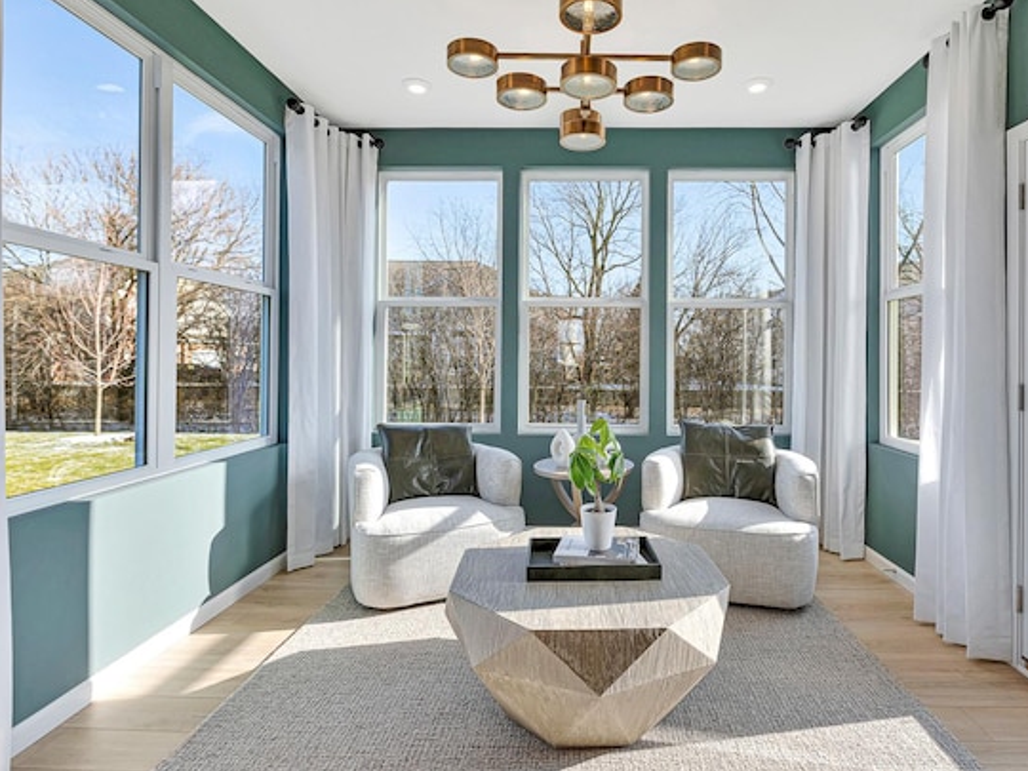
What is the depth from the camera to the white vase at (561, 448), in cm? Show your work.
Opposite edges: (568, 429), (556, 465)
True size across the view: about 20.7 cm
Size in pixels = sqrt((568 - 556)^2 + (465 - 429)^2) = 38 px
Focal length: about 660 px
Distance = focal length * true size / size in pixels = 660 * 20.7 / 38 = 359.5 cm
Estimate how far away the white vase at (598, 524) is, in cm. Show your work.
Opposite edges: (597, 503), (597, 552)
True size across the view: about 17.2 cm
Size in pixels = 552 - 503 = 49 px
Distance = focal length * true size / size in pixels = 660 * 17.2 / 49 = 231.7 cm
